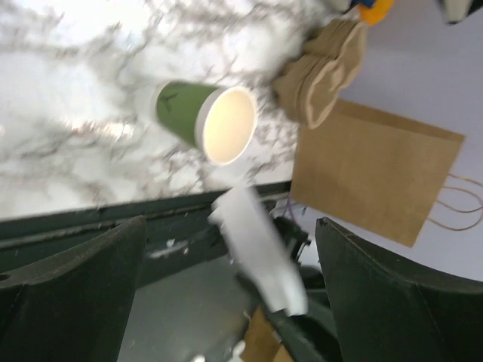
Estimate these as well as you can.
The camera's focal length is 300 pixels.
Give me the side offset to the green-banded paper cup, measured from the fingertips. I need it in inches.
Answer:
left 1.0
How far in the gripper's pointing direction does the green-banded paper cup lie beyond the fingertips in inches?
Answer:
6.8
